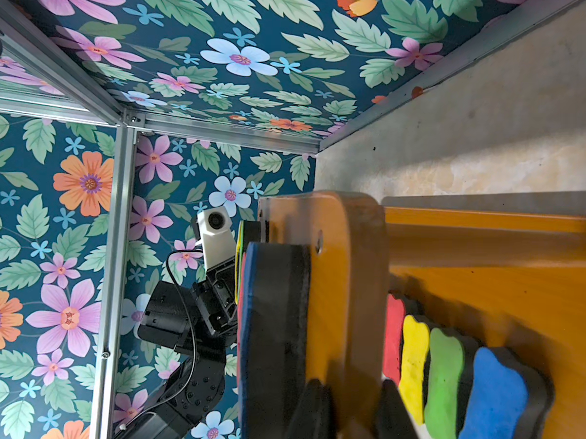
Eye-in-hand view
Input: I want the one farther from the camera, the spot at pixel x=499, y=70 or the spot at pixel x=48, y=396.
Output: The spot at pixel x=48, y=396 is further away.
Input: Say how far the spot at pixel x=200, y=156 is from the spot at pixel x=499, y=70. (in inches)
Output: It comes to 26.1 inches.
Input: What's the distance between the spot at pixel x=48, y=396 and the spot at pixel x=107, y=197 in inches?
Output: Around 15.3 inches.
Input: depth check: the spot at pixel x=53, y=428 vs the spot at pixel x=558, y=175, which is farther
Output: The spot at pixel x=53, y=428 is further.
